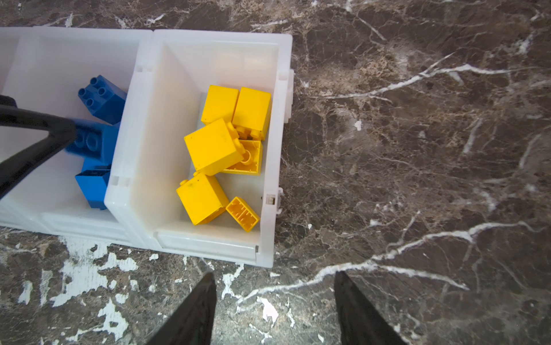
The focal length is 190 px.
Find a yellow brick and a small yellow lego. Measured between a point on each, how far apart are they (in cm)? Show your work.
Yellow brick: at (221, 102), depth ~ 19.9 cm
Small yellow lego: at (240, 210), depth ~ 19.3 cm
Difference across the image ~ 10.4 cm
Depth difference = 19.9 - 19.3 = 0.6 cm
Straight-line distance = sqrt(difference across the image**2 + depth difference**2) = sqrt(10.4**2 + 0.6**2) = 10.4 cm
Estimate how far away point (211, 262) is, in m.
0.210
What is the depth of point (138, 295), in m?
0.211
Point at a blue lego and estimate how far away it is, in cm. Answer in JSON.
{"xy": [102, 97], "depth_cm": 20.5}
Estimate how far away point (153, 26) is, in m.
0.266
